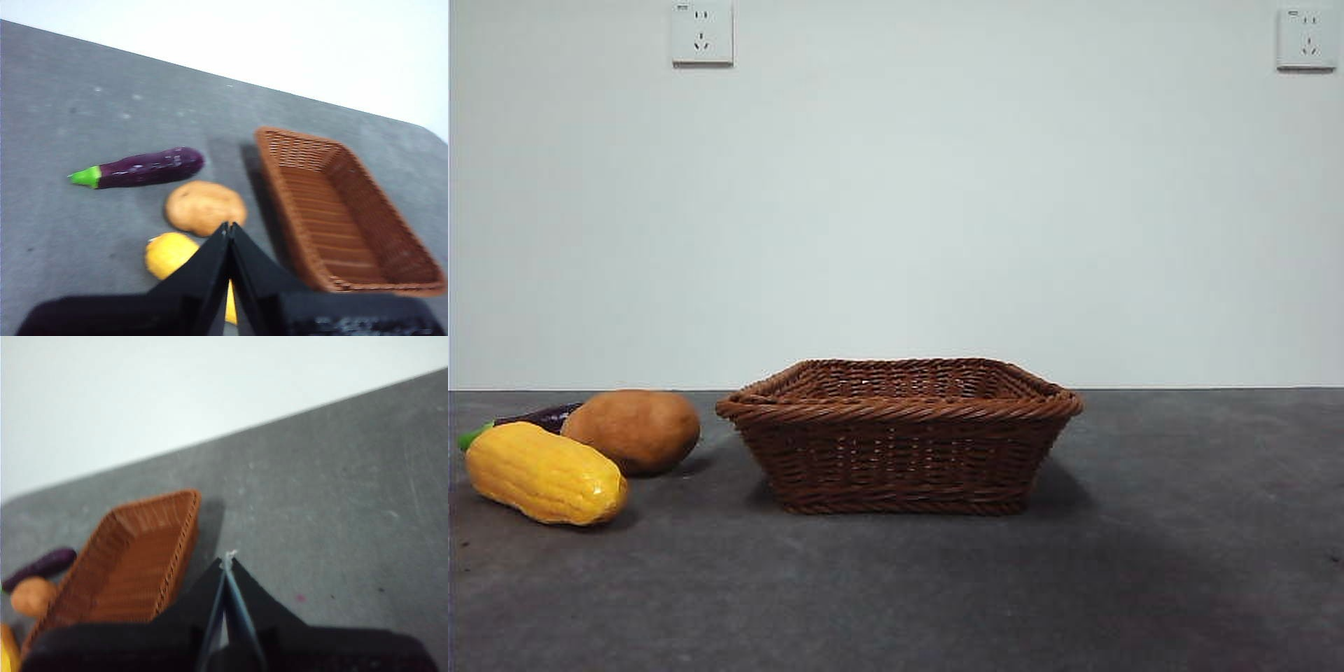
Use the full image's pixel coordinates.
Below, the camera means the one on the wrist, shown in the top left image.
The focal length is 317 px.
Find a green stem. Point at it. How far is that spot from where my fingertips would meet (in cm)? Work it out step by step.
Where the fingertips would meet: at (229, 232), depth ≈ 13.3 cm
Green stem: at (86, 177), depth ≈ 36.2 cm
Ahead = object depth - fingertip depth = 36.2 - 13.3 = 22.9 cm
Right of the fingertips ≈ -16.1 cm
Down from the fingertips ≈ -1.7 cm
Straight-line distance = sqrt(ahead^2 + right^2 + down^2) = sqrt(22.9^2 + (-16.1)^2 + (-1.7)^2) = 28.0 cm
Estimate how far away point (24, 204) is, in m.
0.327
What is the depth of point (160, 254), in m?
0.300
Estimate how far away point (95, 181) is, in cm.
36.4
